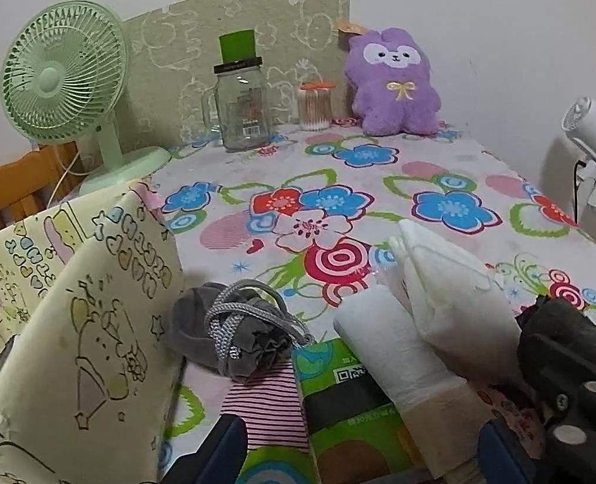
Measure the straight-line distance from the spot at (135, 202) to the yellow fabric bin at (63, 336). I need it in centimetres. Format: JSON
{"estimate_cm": 8.5}
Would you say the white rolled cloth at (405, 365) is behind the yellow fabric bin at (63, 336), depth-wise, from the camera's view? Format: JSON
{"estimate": true}
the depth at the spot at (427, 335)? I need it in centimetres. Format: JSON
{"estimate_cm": 12.7}
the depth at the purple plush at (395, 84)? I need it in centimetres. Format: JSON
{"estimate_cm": 50.3}
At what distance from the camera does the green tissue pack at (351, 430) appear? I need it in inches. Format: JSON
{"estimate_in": 4.8}
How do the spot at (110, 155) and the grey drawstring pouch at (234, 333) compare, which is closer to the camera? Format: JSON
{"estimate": "grey drawstring pouch at (234, 333)"}
